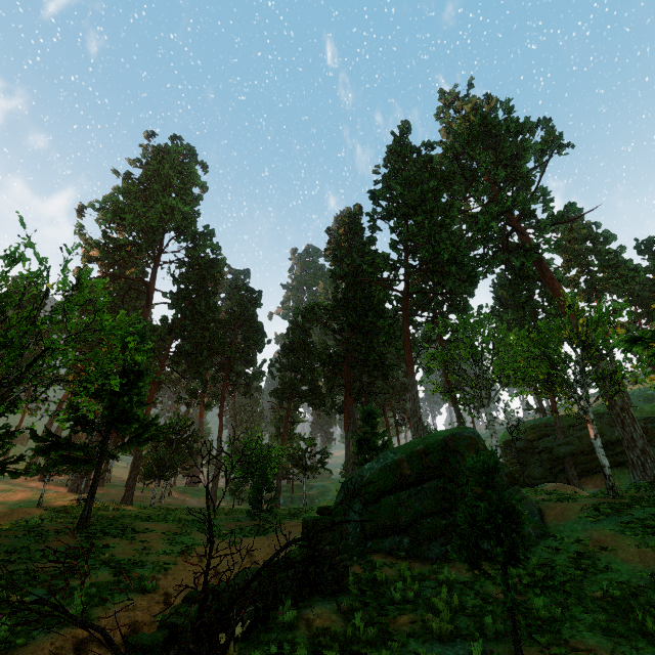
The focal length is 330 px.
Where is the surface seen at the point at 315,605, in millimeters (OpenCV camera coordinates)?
(-304, 7165, 8445)

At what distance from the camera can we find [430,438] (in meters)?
14.6

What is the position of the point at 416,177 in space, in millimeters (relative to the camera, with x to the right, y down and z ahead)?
(9655, -16352, 35719)

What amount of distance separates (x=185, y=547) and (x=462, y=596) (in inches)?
486

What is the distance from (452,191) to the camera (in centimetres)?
3256

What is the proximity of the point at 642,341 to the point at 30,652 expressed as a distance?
15253 millimetres

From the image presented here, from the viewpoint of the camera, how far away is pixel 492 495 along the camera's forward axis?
21.6ft

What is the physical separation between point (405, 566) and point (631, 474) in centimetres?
2492

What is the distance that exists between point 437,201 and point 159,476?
42192 millimetres

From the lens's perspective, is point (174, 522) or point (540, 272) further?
point (540, 272)

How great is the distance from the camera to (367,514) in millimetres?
14211

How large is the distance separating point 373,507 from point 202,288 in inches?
1480

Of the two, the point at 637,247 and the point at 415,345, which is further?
the point at 637,247

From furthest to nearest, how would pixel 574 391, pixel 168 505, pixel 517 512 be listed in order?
pixel 168 505, pixel 574 391, pixel 517 512

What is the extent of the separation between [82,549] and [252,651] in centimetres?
623

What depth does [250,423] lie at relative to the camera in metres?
68.0

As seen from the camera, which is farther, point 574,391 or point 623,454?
point 623,454

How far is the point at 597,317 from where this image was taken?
1714 cm

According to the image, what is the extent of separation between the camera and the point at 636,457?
977 inches

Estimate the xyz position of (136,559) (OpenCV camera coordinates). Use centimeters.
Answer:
(-776, 943, 1332)

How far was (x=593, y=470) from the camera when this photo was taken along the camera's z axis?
34.7m

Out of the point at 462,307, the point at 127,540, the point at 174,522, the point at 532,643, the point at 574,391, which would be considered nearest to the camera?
the point at 532,643

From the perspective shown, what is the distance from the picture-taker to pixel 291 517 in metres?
22.8
